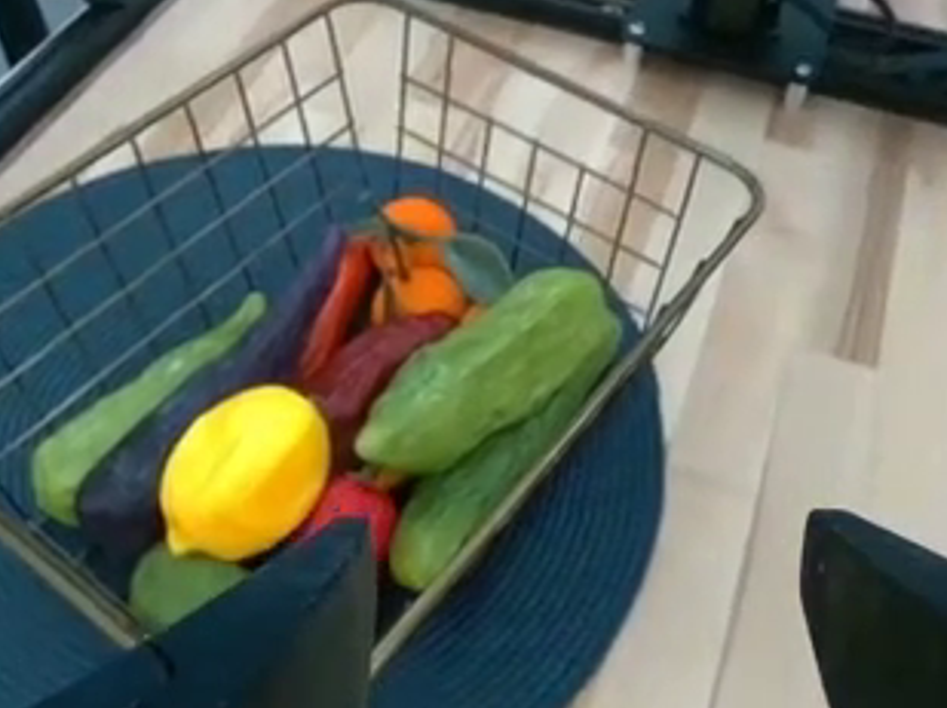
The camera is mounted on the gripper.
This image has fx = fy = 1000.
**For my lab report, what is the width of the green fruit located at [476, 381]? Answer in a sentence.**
I'd estimate 43 mm.

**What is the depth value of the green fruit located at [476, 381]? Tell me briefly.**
Around 393 mm.

